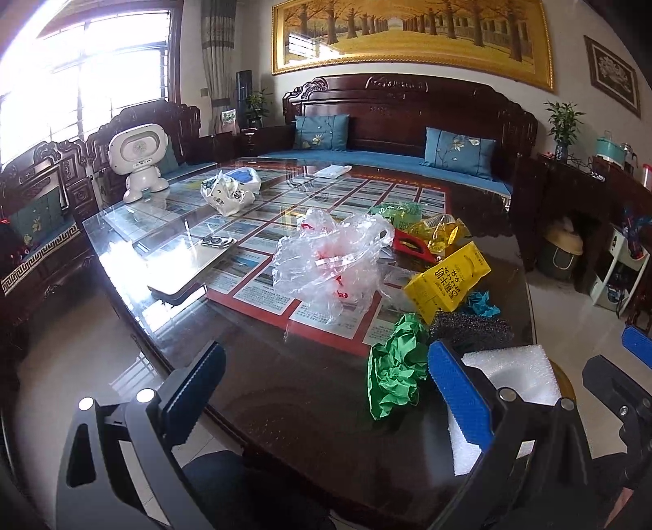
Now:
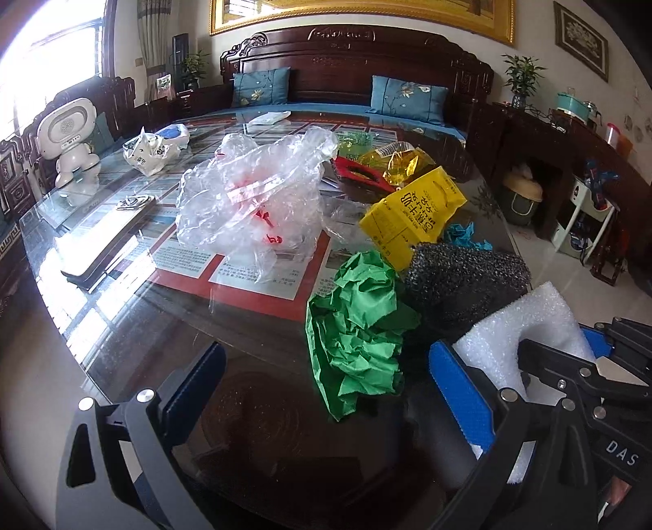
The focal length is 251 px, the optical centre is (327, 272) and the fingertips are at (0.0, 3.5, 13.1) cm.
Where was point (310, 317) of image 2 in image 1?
[371, 356]
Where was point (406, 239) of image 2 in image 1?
[436, 303]
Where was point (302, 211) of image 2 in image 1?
[365, 278]
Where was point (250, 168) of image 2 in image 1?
[330, 243]
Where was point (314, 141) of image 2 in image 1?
[377, 229]
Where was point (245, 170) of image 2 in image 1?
[326, 243]
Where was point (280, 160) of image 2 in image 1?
[352, 240]
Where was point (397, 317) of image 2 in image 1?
[421, 355]
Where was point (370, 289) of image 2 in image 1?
[403, 335]
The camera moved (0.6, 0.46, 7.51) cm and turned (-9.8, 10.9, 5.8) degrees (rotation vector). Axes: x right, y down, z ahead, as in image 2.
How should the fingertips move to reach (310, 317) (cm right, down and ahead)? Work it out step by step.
Match in image 1: (371, 356)
Lens distortion: too large to triangulate
Depth ≈ 12.6 cm
Right of the camera = (x - centre x) · depth / focal length = (310 - 327) · 12.6 / 251 = -0.9 cm
Down from the camera = (y - centre y) · depth / focal length = (317 - 272) · 12.6 / 251 = 2.3 cm
Offset = (right, down, depth) - fingertips = (-0.9, 2.3, 12.6) - (0.0, 3.5, 13.1) = (-0.9, -1.2, -0.5) cm
Would closing now pinch that exact spot? maybe
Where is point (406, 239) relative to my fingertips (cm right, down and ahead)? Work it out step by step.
Match in image 1: (436, 303)
Lens distortion: too large to triangulate
Depth ≈ 16.9 cm
Right of the camera ≈ 5.6 cm
Down from the camera ≈ -2.3 cm
Offset = (right, down, depth) - fingertips = (5.6, -2.3, 16.9) - (0.0, 3.5, 13.1) = (5.6, -5.8, 3.8) cm
Would closing now pinch that exact spot? no
